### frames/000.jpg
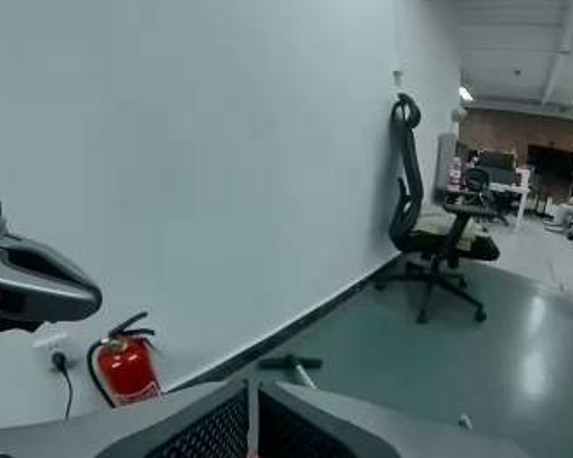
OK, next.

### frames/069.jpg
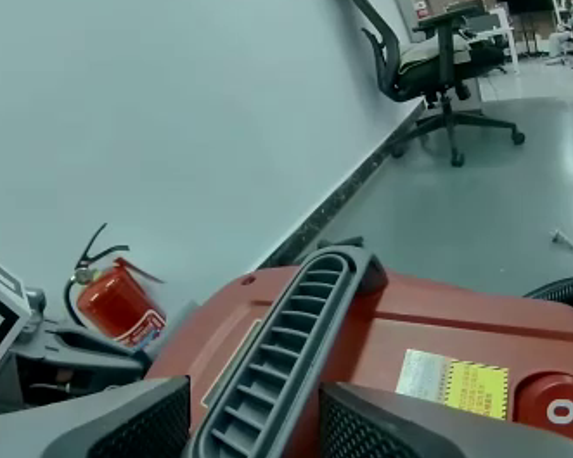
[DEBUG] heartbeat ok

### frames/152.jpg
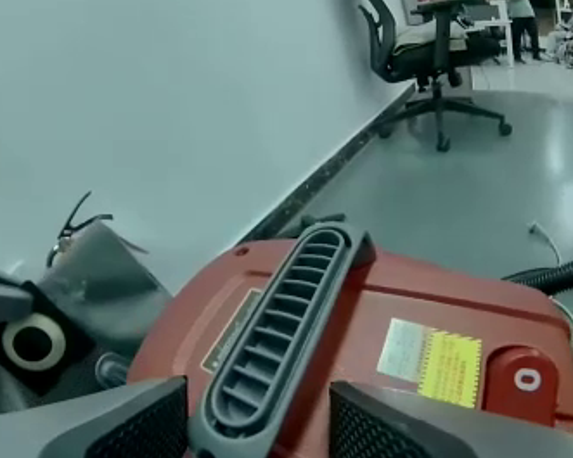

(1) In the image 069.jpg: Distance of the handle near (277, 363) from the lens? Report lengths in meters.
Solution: 0.095 metres
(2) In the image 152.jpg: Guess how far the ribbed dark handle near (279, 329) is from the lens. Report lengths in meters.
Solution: 0.095 metres
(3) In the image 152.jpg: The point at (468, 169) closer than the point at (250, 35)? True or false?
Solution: false
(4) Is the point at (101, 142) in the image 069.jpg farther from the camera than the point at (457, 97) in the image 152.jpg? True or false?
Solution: false
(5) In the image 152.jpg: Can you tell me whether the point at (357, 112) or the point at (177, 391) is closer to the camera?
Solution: the point at (177, 391)
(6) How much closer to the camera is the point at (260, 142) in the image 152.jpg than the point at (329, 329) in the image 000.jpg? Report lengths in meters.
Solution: 0.407 metres
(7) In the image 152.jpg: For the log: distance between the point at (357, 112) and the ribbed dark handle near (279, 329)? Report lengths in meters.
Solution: 1.436 metres
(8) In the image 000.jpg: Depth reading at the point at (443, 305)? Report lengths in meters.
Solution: 1.459 metres
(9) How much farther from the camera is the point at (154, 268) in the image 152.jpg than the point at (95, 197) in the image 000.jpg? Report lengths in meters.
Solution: 0.137 metres
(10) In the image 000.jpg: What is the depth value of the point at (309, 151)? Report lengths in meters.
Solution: 0.977 metres
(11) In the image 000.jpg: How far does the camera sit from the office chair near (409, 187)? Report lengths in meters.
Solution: 1.325 metres
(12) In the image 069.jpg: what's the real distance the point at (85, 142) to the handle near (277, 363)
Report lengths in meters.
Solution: 0.626 metres
